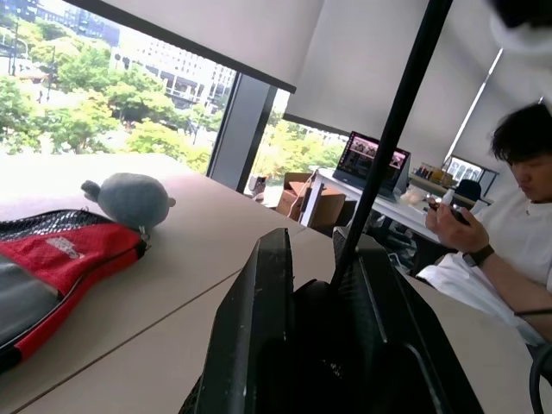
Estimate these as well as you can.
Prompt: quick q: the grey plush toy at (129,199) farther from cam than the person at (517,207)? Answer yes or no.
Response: No.

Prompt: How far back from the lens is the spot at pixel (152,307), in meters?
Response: Looks like 0.309 meters.

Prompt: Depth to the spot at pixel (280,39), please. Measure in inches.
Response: 43.4 inches or so.

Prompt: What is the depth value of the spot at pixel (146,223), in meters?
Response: Its depth is about 0.403 meters.

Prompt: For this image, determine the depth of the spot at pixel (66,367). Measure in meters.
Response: Maybe 0.227 meters.

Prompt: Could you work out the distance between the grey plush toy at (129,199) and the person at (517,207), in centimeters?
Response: Best guess: 101.1 centimeters.

